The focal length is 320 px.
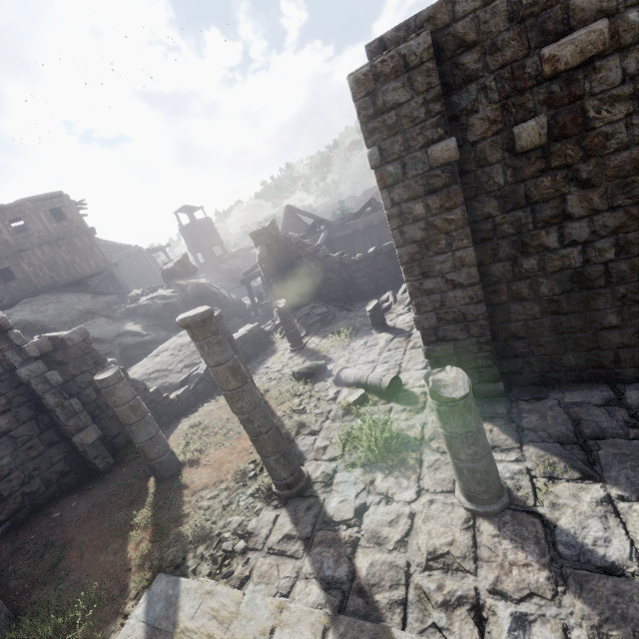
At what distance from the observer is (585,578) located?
140 inches

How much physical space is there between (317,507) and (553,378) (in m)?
5.27

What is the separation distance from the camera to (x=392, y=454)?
6.10 m

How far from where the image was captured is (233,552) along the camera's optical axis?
5473mm

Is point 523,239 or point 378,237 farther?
point 378,237

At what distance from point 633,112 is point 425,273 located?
11.5ft

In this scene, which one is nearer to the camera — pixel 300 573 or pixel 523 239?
pixel 300 573

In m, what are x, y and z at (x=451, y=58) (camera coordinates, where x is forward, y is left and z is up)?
(4.88, -2.02, 3.98)

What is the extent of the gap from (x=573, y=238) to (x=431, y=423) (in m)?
4.20

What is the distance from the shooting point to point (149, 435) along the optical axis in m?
7.41

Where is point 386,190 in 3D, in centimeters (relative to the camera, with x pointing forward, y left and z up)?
(566, -119, 229)

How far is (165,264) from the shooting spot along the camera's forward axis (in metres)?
24.5

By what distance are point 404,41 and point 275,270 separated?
13.9m

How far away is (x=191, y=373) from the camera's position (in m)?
12.5

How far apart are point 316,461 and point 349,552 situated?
2.20m

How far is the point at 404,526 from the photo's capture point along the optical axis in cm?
482

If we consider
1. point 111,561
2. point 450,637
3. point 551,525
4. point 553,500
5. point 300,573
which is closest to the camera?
point 450,637

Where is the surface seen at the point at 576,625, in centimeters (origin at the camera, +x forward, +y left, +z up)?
(324, -261, -311)

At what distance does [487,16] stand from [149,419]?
969 centimetres

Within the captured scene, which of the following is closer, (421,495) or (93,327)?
(421,495)

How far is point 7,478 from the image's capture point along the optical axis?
284 inches

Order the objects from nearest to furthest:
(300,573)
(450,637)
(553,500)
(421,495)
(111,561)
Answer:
(450,637) < (553,500) < (300,573) < (421,495) < (111,561)

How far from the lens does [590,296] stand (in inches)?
218
